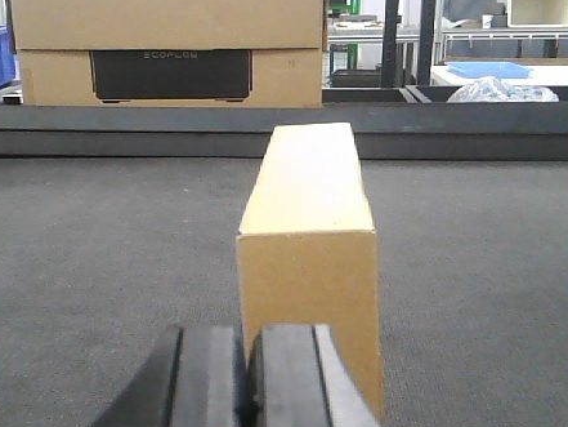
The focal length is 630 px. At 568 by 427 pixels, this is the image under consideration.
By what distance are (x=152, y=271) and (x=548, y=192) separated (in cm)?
50.0

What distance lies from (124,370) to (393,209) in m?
0.408

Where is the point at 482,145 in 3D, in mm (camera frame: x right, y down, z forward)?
(283, -99, 940)

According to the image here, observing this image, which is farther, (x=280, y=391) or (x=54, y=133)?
(x=54, y=133)

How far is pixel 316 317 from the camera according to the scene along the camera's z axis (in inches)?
8.14

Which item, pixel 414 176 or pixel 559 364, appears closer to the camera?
pixel 559 364

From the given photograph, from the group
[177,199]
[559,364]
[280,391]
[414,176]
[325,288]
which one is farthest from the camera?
[414,176]

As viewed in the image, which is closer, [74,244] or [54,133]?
[74,244]

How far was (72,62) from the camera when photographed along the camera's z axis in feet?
3.037

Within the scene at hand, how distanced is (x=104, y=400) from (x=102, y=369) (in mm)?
35

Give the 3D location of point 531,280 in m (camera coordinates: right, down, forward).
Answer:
(0.207, 0.056, 0.561)

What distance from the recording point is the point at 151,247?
0.617 m

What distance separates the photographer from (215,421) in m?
0.084

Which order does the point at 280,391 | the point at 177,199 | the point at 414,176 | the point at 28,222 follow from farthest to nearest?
1. the point at 414,176
2. the point at 177,199
3. the point at 28,222
4. the point at 280,391

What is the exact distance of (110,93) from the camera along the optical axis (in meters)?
0.942

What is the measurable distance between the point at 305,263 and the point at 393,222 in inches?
19.89

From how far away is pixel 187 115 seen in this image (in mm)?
925

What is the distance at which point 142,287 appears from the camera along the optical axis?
53.4 centimetres

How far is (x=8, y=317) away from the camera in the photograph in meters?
0.482

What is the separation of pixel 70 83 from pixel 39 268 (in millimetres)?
454

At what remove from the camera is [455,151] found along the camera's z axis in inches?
37.13

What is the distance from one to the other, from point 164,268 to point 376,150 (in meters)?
0.469

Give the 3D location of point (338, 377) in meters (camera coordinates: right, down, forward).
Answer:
(0.008, 0.024, 0.096)
